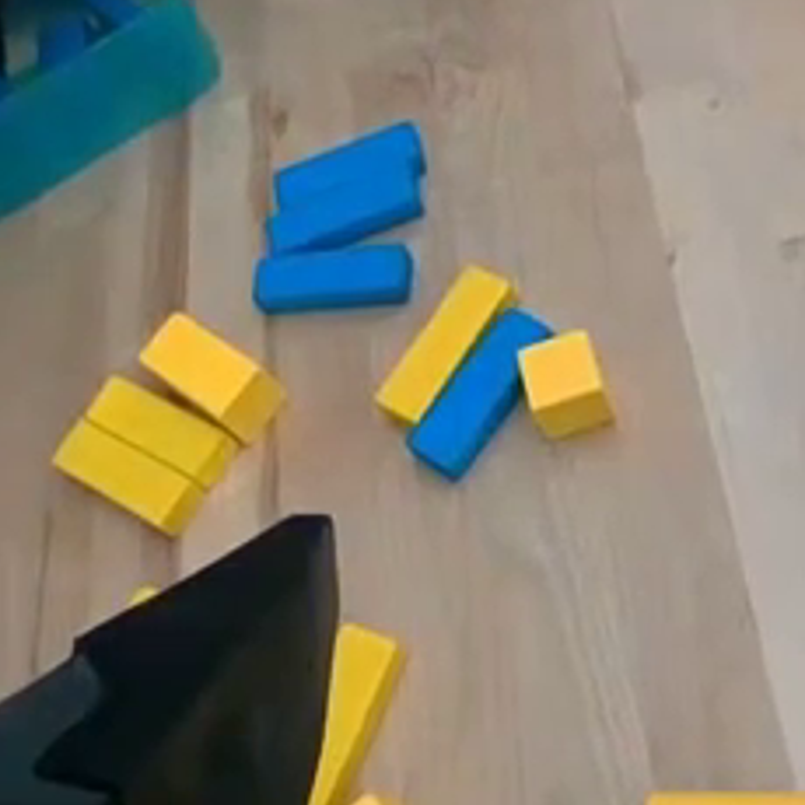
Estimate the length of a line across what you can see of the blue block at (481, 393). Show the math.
Physical size ≈ 7.7 cm
Opposite edges: (431, 462), (536, 318)
Apparent size = √((536 - 431)² + (462 - 318)²) = 178 px
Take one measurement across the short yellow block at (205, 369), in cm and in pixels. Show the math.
Physical size ≈ 6.8 cm
Opposite edges: (156, 332), (270, 418)
Apparent size = √((270 - 156)² + (418 - 332)²) = 143 px
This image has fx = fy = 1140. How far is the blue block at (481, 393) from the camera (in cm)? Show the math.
Distance from the camera = focal length · physical size / apparent size = 1140 · 7.7 / 178 = 49.3 cm
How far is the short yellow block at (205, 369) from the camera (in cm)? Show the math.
Distance from the camera = focal length · physical size / apparent size = 1140 · 6.8 / 143 = 54.2 cm
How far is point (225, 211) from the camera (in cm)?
58.7
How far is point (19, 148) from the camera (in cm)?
60.9
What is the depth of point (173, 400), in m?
0.537
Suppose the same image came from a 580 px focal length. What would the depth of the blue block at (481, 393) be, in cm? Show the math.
Distance from the camera = focal length · physical size / apparent size = 580 · 7.7 / 178 = 25.1 cm
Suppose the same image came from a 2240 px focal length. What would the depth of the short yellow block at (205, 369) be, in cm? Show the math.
Distance from the camera = focal length · physical size / apparent size = 2240 · 6.8 / 143 = 106.5 cm
